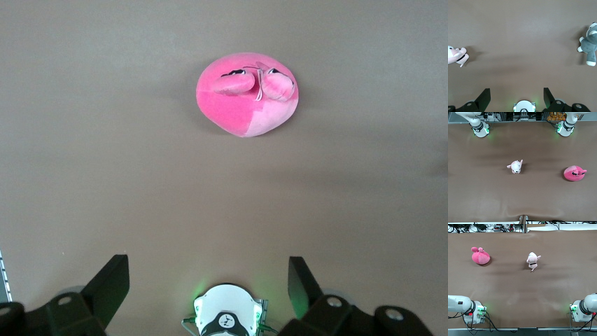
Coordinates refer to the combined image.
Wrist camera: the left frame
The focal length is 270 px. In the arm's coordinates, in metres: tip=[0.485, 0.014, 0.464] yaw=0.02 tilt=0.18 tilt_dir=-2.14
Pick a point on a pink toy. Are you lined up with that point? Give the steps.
Pink toy: pixel (249, 95)
Where the gripper would land: (241, 152)
Error right in the image ≈ 0.018 m
Error up in the image ≈ 0.113 m
Image right, in the arm's axes = (cos(yaw), sin(yaw)) = (cos(0.02), sin(0.02)) = (1.000, 0.020)
Image up, in the arm's axes = (-sin(yaw), cos(yaw)) = (-0.020, 1.000)
Move = error right · image right + error up · image up = 0.018 · (1.000, 0.020) + 0.113 · (-0.020, 1.000) = (0.016, 0.113) m
Goal = tip + move = (0.485, 0.014) + (0.016, 0.113) = (0.501, 0.127) m
Length of the move = √(0.016² + 0.113²) = 0.114 m
Lined up (within 0.02 m)? 0.114 ≥ 0.02, so no
